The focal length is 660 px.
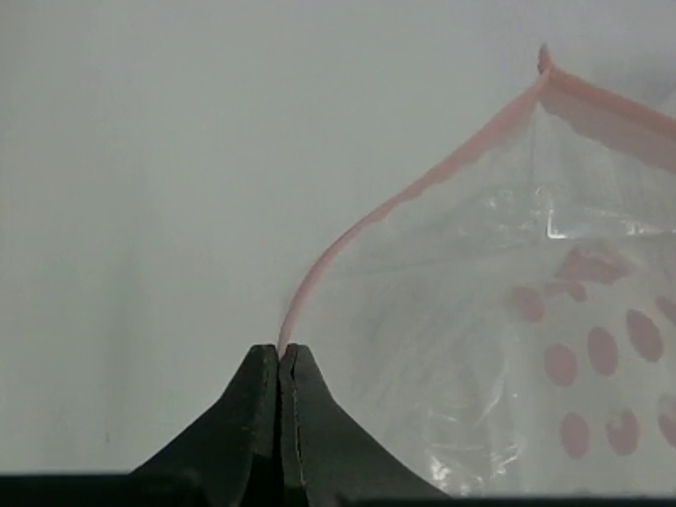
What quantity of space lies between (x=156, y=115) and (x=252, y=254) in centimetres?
11.5

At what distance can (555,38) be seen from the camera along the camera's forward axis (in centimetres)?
60.0

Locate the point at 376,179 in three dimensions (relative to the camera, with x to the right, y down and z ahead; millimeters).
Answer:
(26, -52, 478)

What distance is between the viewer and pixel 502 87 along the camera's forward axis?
55.5 centimetres

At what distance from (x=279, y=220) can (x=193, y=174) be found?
64 mm

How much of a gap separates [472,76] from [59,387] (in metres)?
0.392

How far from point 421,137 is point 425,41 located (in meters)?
0.093

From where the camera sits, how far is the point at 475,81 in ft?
1.797

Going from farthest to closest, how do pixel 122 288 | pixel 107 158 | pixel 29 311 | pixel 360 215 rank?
pixel 360 215, pixel 107 158, pixel 122 288, pixel 29 311

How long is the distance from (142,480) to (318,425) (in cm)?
6.5

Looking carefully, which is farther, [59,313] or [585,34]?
[585,34]

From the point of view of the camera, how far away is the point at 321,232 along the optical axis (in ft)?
1.468

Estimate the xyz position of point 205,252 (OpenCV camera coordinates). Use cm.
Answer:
(-8.4, 0.0, 41.2)

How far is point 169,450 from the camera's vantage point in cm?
8.8

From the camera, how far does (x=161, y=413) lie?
366mm

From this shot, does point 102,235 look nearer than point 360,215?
Yes

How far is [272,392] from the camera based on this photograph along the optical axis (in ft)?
0.365

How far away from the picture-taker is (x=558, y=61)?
58.9 centimetres

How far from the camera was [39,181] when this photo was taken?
391 mm

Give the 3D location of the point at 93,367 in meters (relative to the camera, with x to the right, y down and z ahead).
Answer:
(-0.139, 0.065, 0.362)

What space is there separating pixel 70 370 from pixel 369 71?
0.311 m

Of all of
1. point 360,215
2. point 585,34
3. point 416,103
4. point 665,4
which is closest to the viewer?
point 360,215

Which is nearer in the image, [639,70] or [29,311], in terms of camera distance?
[29,311]
